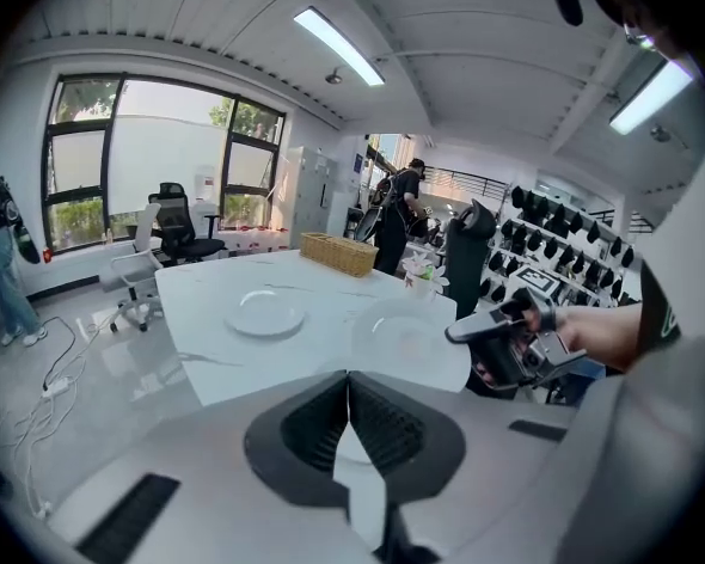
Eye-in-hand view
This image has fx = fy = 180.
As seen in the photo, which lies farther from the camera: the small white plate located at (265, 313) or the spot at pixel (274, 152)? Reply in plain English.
The spot at pixel (274, 152) is farther.
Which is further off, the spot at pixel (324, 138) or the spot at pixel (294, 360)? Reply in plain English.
The spot at pixel (324, 138).
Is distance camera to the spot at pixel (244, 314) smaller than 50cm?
yep
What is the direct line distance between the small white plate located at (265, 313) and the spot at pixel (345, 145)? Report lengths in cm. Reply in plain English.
Roughly 459.7cm.
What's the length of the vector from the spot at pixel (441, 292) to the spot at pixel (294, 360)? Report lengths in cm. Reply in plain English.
About 37.2cm, straight-line.
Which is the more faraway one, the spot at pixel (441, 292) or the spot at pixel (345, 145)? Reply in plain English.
Farther: the spot at pixel (345, 145)
